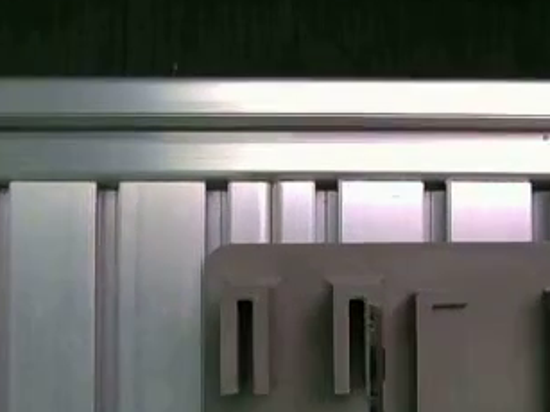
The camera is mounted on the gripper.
the spot at pixel (282, 8) further from lens than the spot at pixel (400, 138)
[a] Yes
[b] No
[a]
Based on this photo, what's the distance between the spot at pixel (400, 138) and the spot at pixel (282, 8)?
[a] 1878 millimeters
[b] 896 millimeters
[c] 3937 millimeters
[d] 427 millimeters
[b]
Tell me the depth offset from the spot at pixel (13, 135) to the spot at pixel (101, 43).
[a] 1791 millimeters
[b] 852 millimeters
[b]
